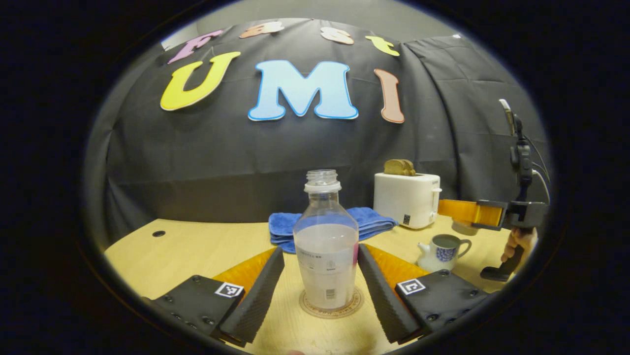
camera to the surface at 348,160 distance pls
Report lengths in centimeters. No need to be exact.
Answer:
About 49 centimeters.
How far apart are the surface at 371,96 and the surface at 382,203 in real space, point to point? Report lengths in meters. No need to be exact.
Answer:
About 0.43 meters.
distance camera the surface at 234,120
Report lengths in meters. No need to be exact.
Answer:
About 0.42 meters.
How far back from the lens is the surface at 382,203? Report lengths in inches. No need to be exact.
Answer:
About 17 inches.
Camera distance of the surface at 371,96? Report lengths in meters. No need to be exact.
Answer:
About 0.48 meters.
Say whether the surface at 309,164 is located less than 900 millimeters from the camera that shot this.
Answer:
Yes.
